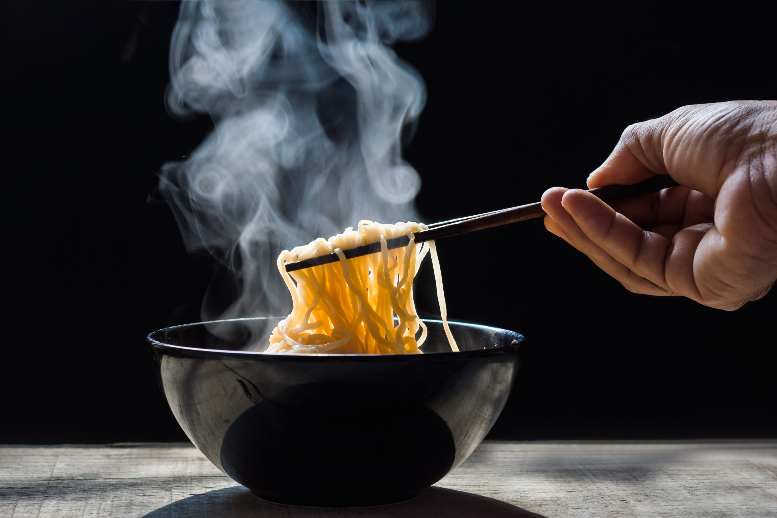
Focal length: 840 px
The difference in camera distance, the chopstick at (488,221) minus the bowl at (335,410), is 7.7 centimetres.
The image puts the bowl rim at a depth of 34.3 centimetres.
In this image, the depth of the surface at (723,338) is roughly 63.6 centimetres.
Along the camera's viewing axis, the surface at (561,165) is 61.8 centimetres out.
From where the picture was taken, the surface at (509,88) is about 61.2 centimetres away.
